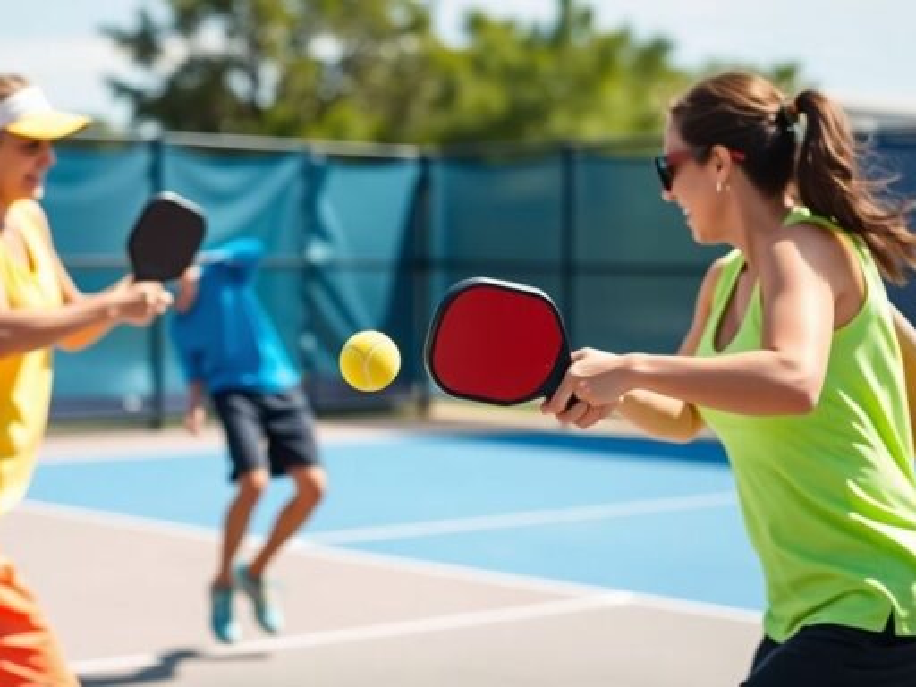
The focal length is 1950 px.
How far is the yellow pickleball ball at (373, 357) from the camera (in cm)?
337.9
